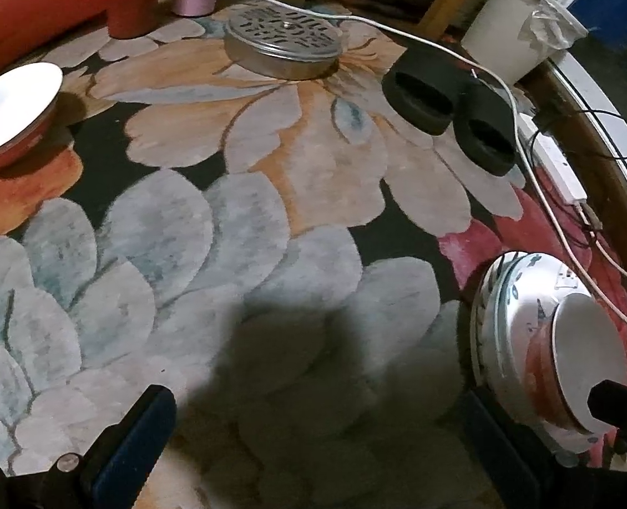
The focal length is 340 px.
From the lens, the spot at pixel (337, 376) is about 22 cm away.
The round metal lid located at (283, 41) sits 31 cm from the camera.
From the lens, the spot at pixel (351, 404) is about 21 cm away.
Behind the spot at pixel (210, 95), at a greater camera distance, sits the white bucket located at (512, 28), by 20 cm.
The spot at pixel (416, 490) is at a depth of 19 cm.
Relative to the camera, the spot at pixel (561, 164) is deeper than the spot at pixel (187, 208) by 23 cm.
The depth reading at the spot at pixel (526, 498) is 5 cm.
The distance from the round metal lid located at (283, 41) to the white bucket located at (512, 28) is 53 cm.
